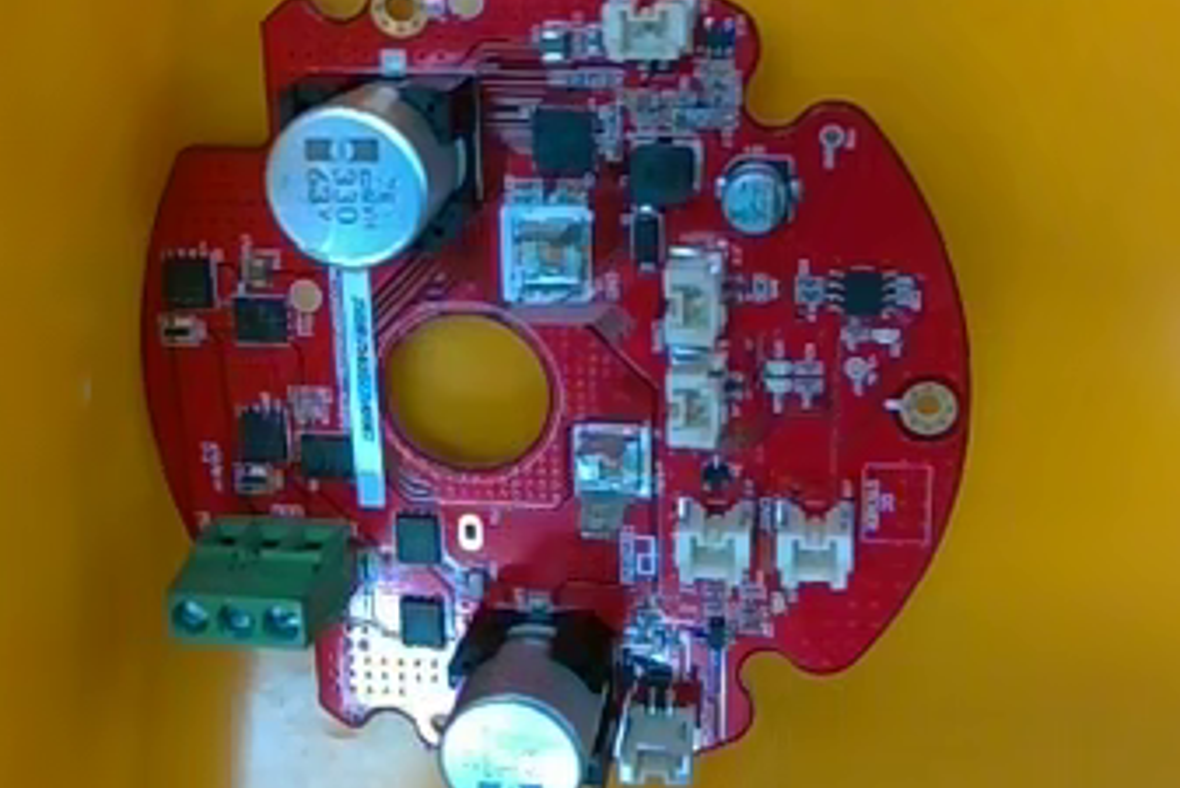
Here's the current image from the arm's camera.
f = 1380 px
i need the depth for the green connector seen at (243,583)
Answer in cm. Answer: Roughly 14.6 cm.
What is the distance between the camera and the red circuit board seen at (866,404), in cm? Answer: Roughly 14.7 cm.
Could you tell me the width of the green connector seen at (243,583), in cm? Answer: Roughly 1.9 cm.
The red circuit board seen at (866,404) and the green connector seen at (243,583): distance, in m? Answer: Roughly 0.069 m.
